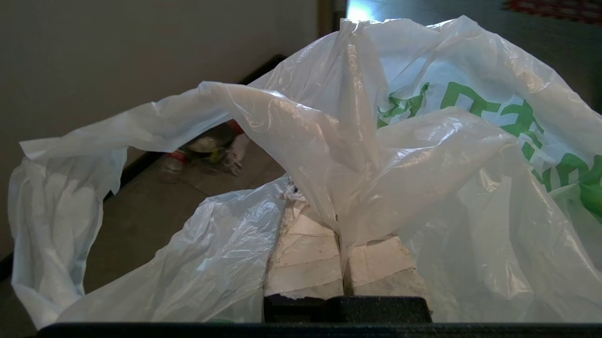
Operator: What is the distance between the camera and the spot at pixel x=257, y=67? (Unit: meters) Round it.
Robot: 1.55 m
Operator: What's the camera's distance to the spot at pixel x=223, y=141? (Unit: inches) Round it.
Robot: 45 in
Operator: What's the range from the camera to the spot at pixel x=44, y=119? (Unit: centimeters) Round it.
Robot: 94 cm
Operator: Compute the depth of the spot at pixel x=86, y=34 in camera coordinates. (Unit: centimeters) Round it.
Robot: 104 cm
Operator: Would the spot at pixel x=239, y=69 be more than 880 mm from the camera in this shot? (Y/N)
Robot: Y
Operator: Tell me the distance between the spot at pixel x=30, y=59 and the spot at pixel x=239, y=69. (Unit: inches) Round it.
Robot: 30 in
